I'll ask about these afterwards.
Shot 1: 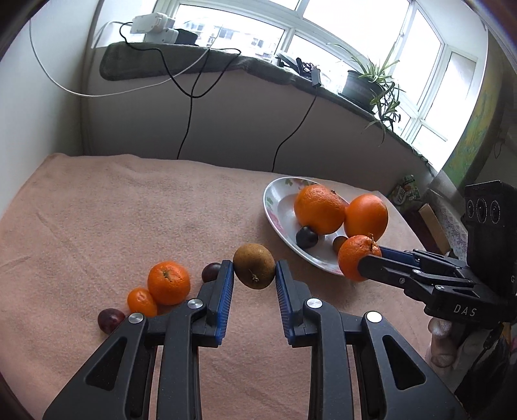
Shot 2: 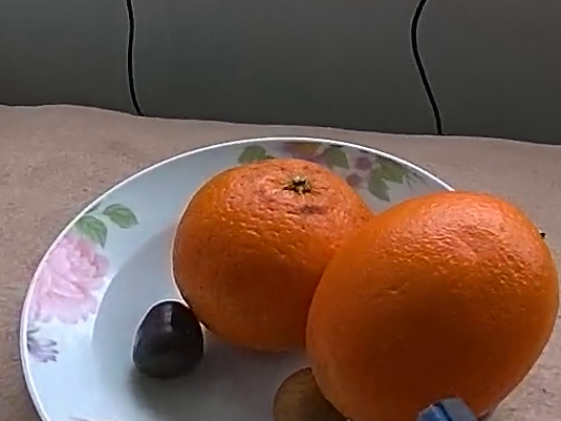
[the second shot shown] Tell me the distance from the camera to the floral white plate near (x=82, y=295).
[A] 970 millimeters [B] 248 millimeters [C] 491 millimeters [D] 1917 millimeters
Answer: B
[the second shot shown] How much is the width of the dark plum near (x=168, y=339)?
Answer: 25 millimeters.
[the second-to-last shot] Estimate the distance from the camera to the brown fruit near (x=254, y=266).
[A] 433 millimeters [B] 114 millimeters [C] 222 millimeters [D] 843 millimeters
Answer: B
